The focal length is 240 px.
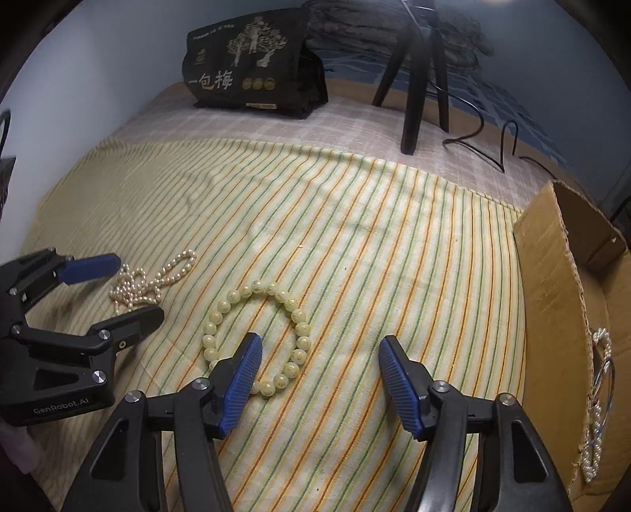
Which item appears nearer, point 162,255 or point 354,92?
point 162,255

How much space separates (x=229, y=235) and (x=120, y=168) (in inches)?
9.08

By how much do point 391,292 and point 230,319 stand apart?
9.2cm

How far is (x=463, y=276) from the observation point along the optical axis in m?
0.14

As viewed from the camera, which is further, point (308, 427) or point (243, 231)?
point (243, 231)

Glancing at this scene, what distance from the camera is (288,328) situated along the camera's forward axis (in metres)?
0.13

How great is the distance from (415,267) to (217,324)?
0.12 meters

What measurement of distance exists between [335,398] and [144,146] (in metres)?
0.36

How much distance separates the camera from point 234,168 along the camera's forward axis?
0.19 m

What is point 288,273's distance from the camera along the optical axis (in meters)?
0.14

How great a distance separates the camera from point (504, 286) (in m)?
0.13

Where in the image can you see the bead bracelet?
[303, 342]

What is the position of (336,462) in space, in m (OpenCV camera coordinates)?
(0.009, 0.091, 0.091)

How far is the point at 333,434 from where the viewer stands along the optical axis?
0.10 m

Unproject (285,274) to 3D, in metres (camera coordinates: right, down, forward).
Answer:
(-0.018, 0.000, 0.141)

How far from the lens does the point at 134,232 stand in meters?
0.16

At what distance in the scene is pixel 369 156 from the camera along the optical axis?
0.665ft

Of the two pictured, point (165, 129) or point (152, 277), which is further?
point (165, 129)
